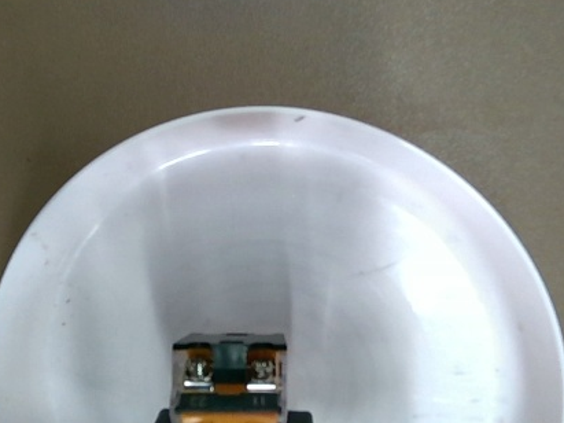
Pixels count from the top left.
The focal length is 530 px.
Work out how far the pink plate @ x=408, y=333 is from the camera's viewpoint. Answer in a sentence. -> Measured from the camera, the pink plate @ x=408, y=333 is 174 mm away.
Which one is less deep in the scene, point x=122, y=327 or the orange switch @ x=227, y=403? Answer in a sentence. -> Weighing point x=122, y=327 against the orange switch @ x=227, y=403 for camera distance, the nearer is the orange switch @ x=227, y=403.
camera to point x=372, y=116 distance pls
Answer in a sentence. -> The z-distance from the camera to point x=372, y=116 is 173 mm.
